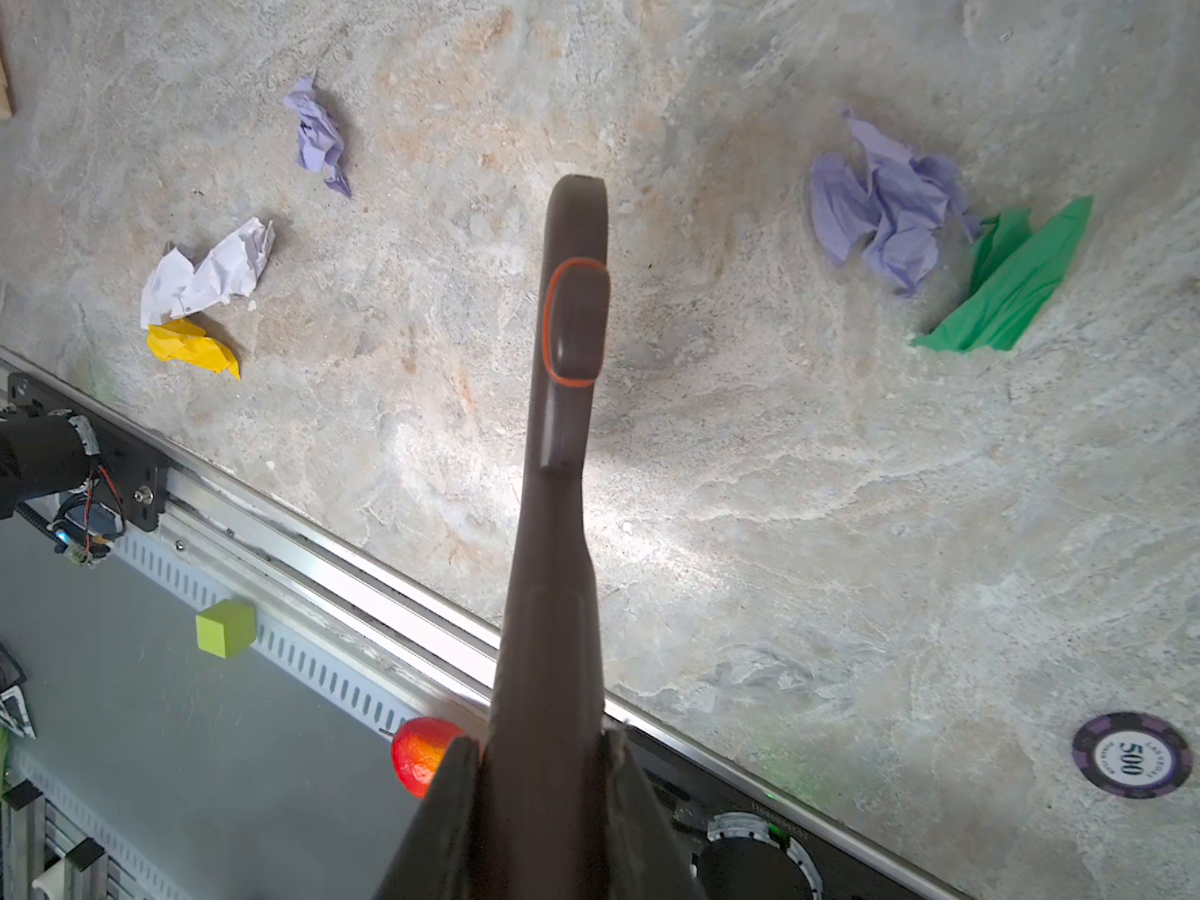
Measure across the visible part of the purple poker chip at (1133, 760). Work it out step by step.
Physical span ≈ 4.0 cm
Endpoints: (1133, 711), (1133, 798)
Apparent span = 798 - 711 = 87 px
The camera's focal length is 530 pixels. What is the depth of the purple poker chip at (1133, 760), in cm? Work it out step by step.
Distance from the camera = focal length * physical span / apparent span = 530 * 4.0 / 87 = 24.4 cm
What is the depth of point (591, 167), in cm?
28.5
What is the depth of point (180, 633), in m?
0.49
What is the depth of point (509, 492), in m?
0.34
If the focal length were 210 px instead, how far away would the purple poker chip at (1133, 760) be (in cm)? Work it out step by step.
Distance from the camera = focal length * physical span / apparent span = 210 * 4.0 / 87 = 9.7 cm
